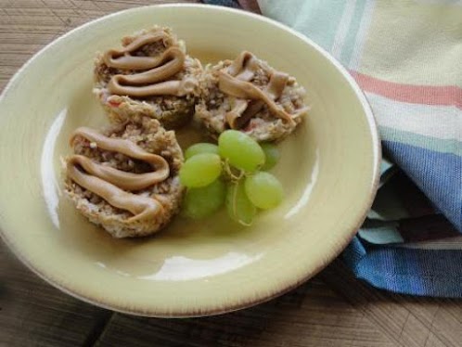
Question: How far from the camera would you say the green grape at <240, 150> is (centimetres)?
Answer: 51.3

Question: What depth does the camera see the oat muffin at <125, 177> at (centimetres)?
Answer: 51.1

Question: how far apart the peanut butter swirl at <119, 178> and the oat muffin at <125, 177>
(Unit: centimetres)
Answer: 0.4

